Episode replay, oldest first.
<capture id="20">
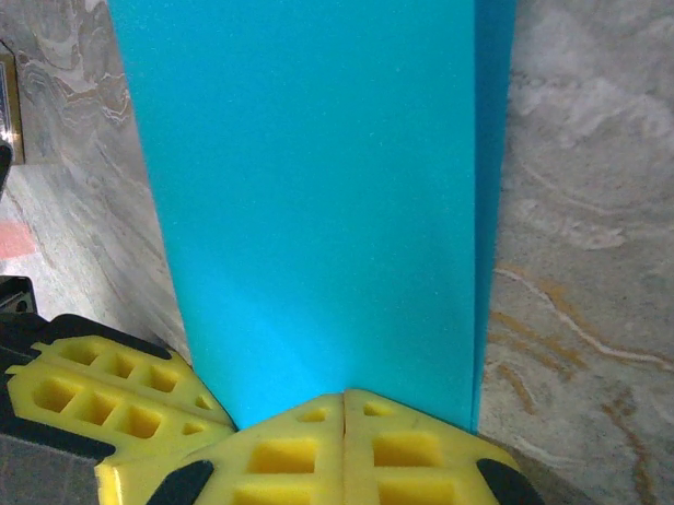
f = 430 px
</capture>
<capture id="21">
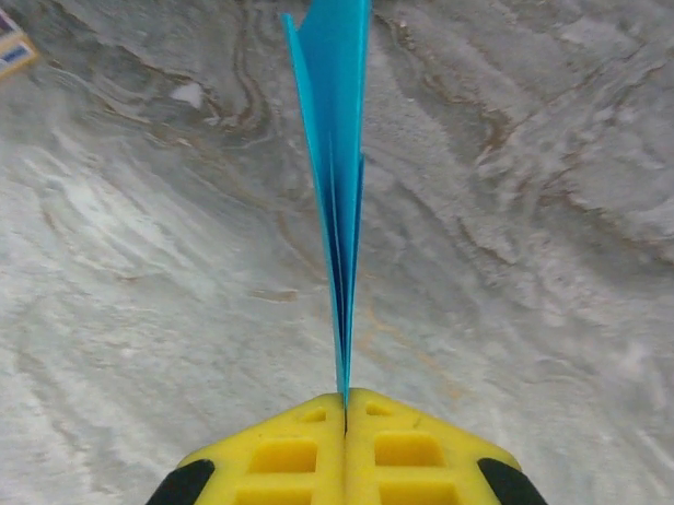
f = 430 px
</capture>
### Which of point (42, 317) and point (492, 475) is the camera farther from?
Point (42, 317)

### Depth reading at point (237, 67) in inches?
11.3 in

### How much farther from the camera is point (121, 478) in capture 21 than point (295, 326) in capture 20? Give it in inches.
3.7 in

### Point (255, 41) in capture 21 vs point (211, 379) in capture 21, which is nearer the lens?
Point (211, 379) in capture 21

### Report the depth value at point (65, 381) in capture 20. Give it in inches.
4.7 in

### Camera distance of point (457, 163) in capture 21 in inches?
10.3 in

